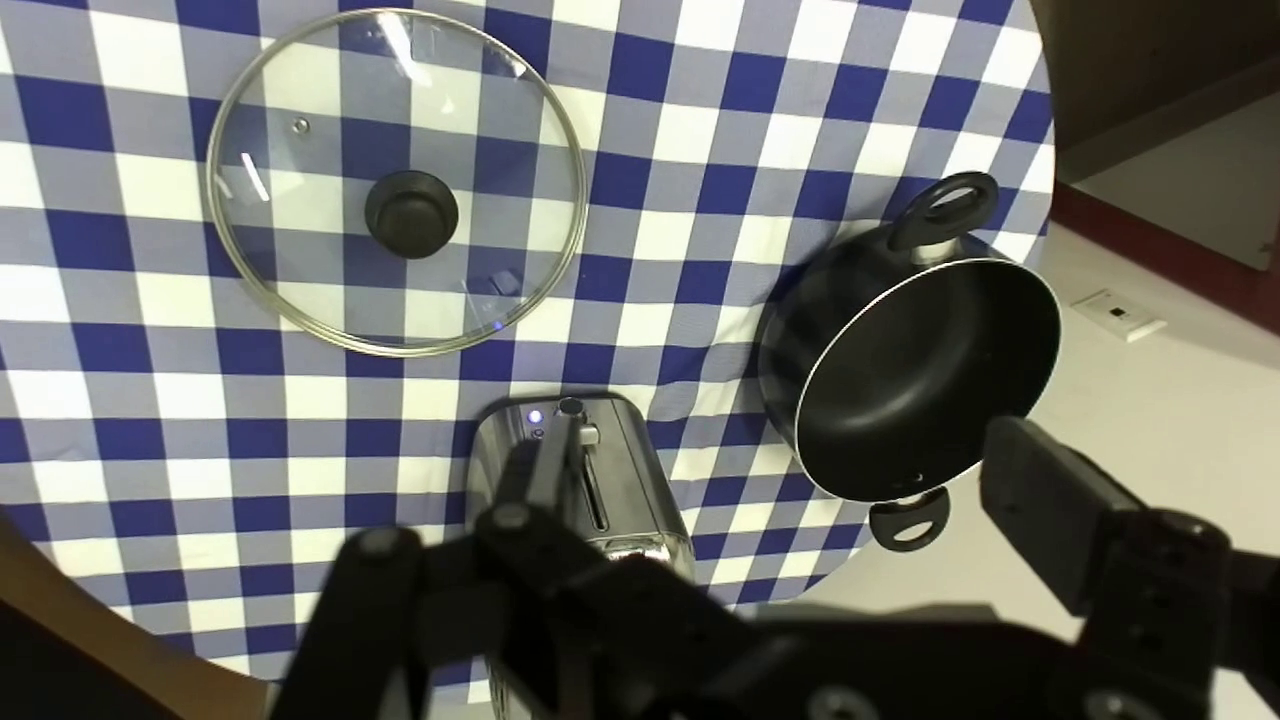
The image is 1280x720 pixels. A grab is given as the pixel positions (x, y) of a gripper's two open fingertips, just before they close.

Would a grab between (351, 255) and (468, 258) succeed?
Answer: No

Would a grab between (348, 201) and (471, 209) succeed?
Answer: Yes

